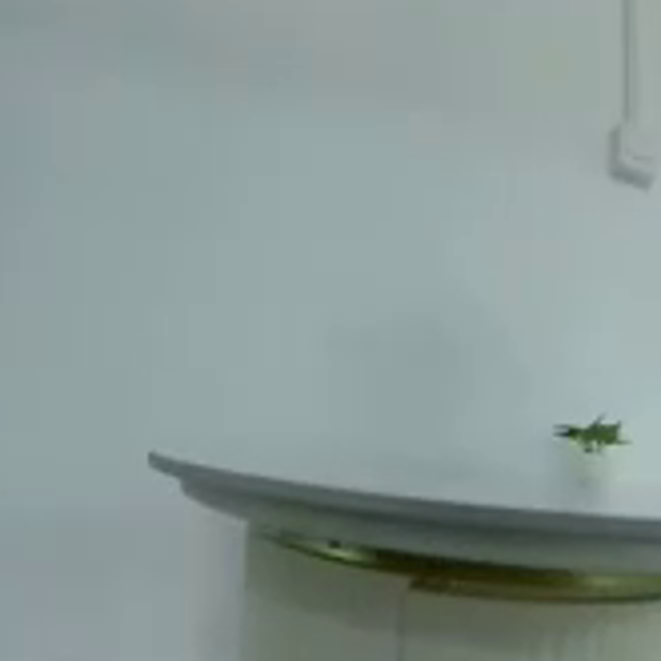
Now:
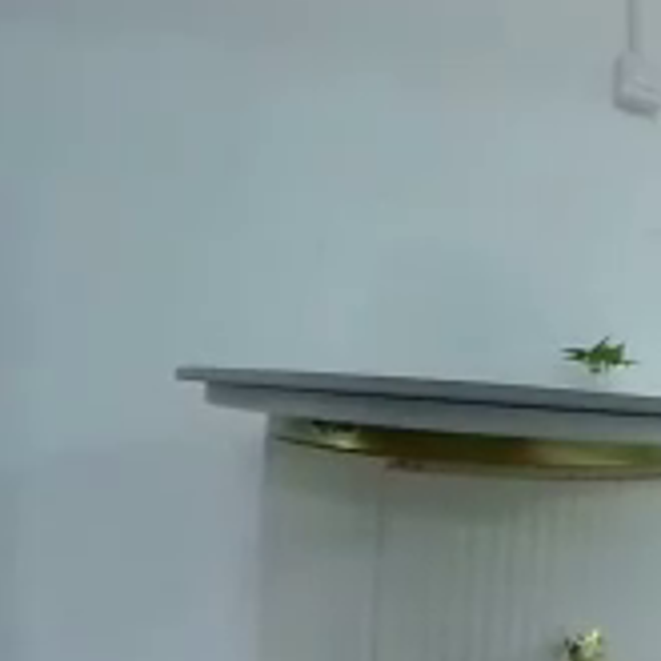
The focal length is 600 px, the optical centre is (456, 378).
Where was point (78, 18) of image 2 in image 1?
[56, 42]
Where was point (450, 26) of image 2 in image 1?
[446, 83]
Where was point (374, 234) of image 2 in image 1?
[357, 296]
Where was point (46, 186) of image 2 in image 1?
[6, 220]
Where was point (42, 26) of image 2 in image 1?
[17, 47]
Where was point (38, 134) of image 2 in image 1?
[2, 163]
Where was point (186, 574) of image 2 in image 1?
[136, 657]
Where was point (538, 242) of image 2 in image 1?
[527, 313]
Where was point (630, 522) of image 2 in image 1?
out of view
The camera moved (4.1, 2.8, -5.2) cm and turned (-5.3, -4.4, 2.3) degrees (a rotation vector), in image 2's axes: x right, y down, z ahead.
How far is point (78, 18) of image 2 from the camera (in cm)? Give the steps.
In image 1: (56, 42)
Lens distortion: too large to triangulate
Estimated depth ≈ 76.4 cm
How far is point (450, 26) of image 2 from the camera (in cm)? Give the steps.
In image 1: (446, 83)
Lens distortion: too large to triangulate
Estimated depth ≈ 90.5 cm
